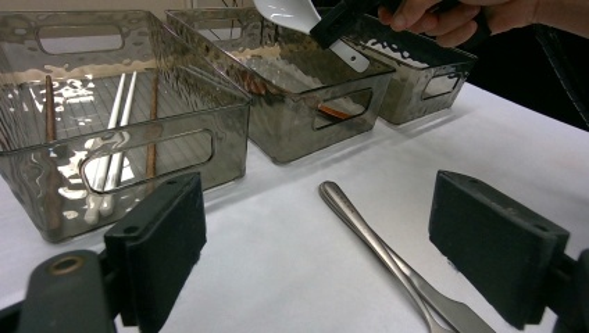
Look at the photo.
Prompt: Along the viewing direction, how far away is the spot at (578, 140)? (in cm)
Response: 43.2 centimeters

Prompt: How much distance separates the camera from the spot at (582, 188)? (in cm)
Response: 33.7 centimeters

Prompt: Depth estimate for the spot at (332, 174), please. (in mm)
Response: 295 millimeters

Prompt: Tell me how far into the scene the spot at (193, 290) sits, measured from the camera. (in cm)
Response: 18.6 centimeters

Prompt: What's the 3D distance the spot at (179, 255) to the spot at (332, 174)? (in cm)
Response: 22.6 centimeters

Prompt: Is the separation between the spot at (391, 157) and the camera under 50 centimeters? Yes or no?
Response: Yes

